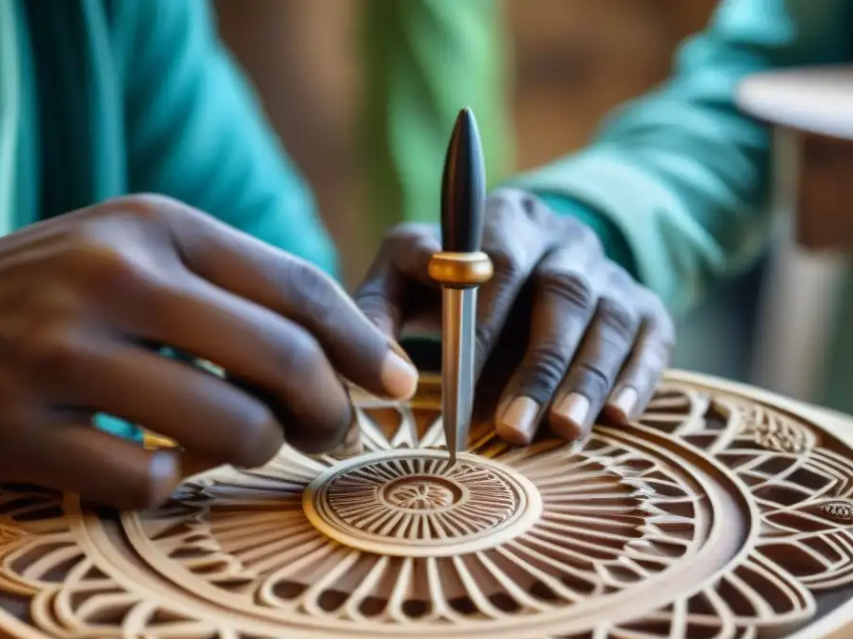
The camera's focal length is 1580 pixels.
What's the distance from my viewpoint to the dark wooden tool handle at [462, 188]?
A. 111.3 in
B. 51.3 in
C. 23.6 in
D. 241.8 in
C
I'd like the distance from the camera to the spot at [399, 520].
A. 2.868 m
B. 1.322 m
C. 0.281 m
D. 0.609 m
D
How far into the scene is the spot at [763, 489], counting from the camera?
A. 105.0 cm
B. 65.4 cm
B
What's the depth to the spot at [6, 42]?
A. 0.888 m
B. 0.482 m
A
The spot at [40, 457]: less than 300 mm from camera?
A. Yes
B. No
B
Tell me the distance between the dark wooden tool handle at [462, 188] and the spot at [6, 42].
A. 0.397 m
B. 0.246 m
A
